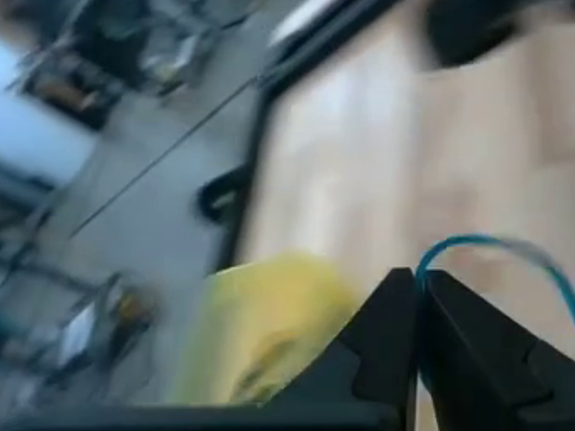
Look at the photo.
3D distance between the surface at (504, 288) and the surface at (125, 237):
393 centimeters
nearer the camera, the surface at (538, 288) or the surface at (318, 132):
the surface at (538, 288)
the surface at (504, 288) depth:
28 centimeters
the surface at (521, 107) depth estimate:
33 centimeters
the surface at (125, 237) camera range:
402 centimeters
